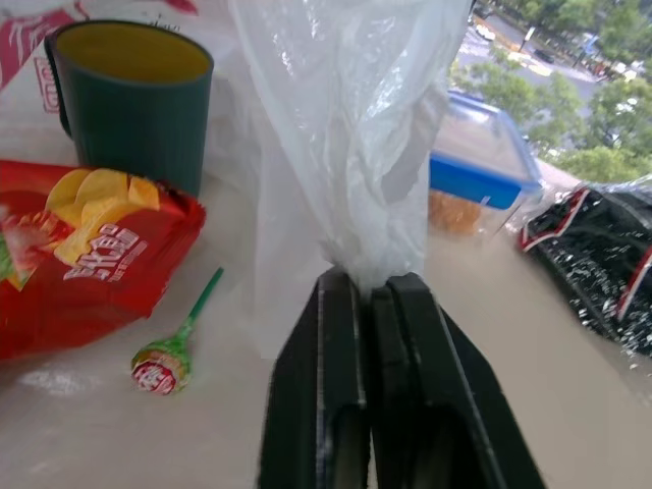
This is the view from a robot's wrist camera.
> Which of the point at (66,280) and the point at (611,231) is the camera farther from?
I'd go with the point at (611,231).
> Compute the depth of the point at (337,128) in camera coordinates. In m, please. No need to be exact.
That's 0.09 metres.
> The point at (330,171) closer than the point at (205,60)?
Yes.
